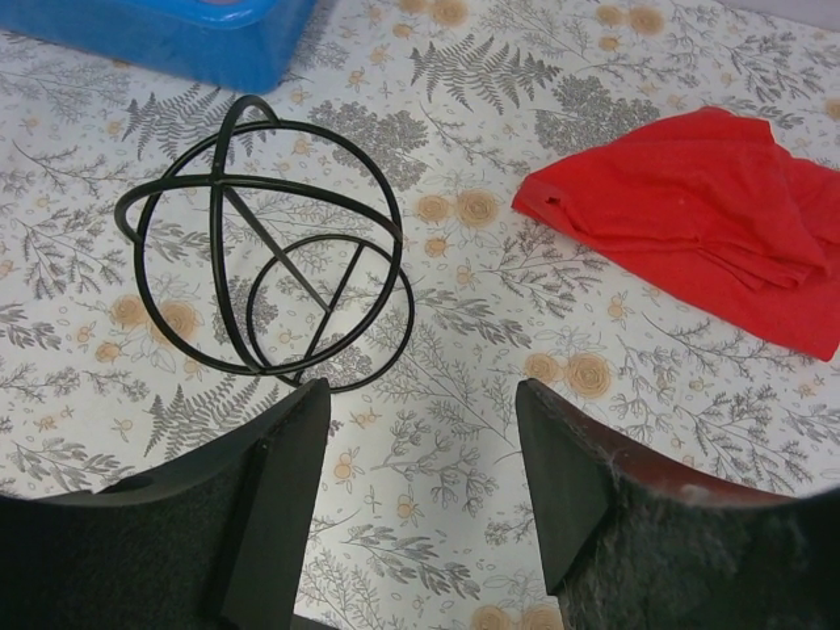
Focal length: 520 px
Distance from the end of the fingers to the red cloth at pixel (696, 202), please.
414 mm
Forward distance along the approach axis, fingertips to the blue bin at pixel (234, 45)?
368 mm
My fingers vs the blue bin at pixel (234, 45): how far apart, left to right?
160 mm left
